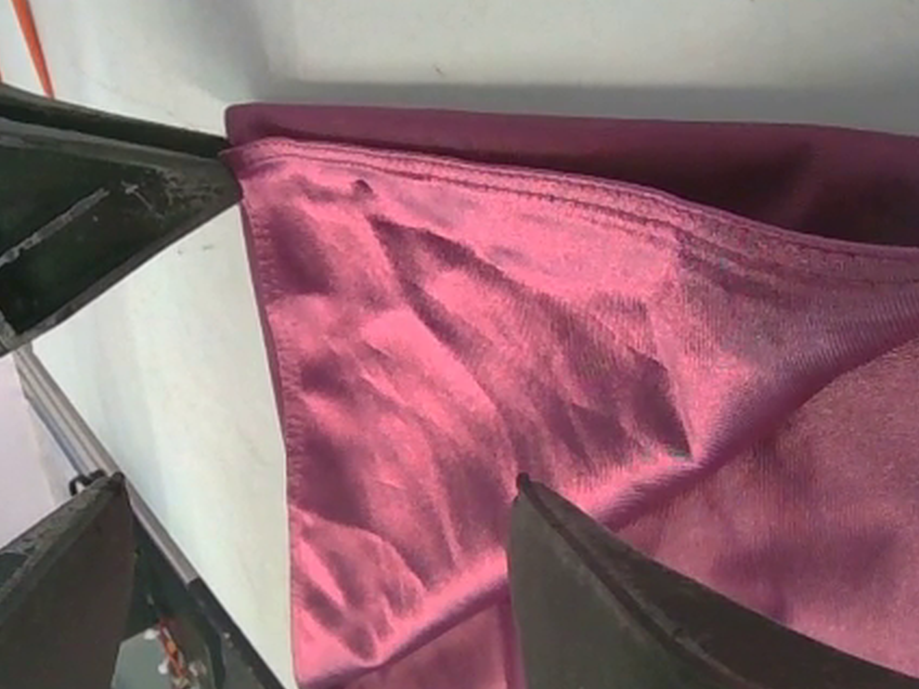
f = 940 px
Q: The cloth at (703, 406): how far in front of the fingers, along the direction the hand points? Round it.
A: I'd say 0.02m.
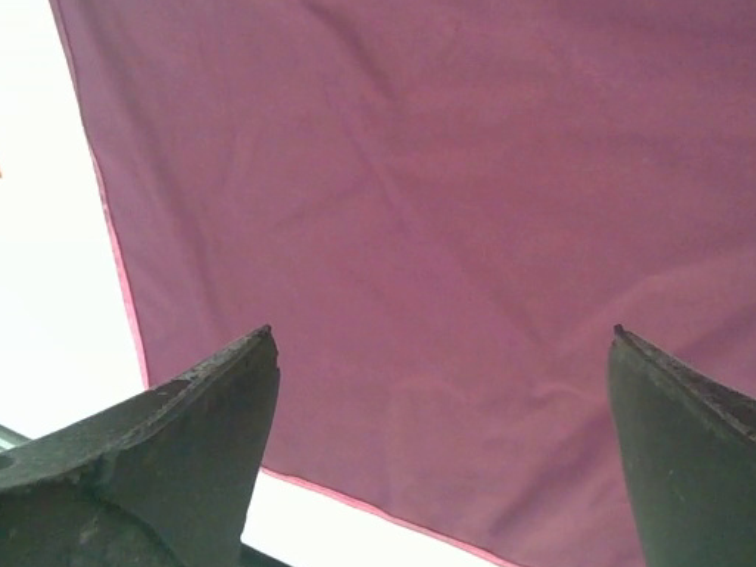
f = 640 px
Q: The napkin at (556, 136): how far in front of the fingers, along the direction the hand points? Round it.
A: I'd say 0.12m.
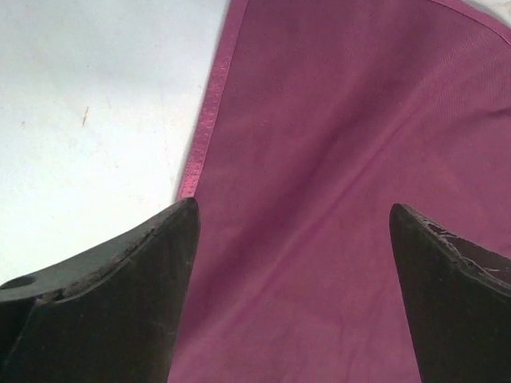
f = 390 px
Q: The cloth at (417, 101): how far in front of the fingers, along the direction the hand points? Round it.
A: I'd say 0.10m.
